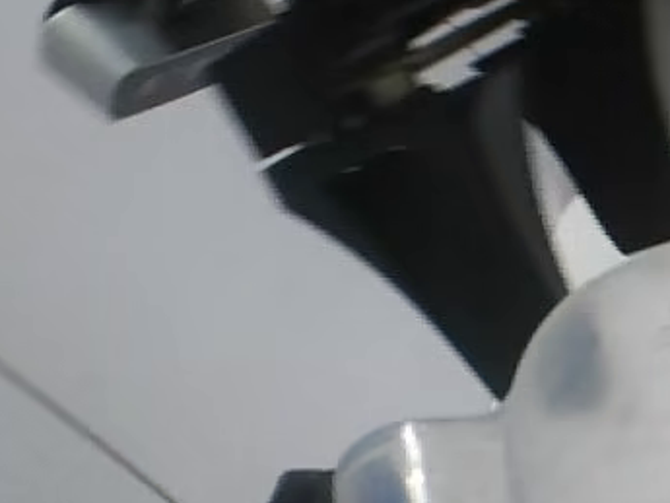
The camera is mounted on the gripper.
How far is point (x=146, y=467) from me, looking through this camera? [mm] 411 millimetres
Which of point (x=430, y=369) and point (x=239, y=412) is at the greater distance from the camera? Point (x=430, y=369)
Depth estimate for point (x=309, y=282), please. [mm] 470 millimetres
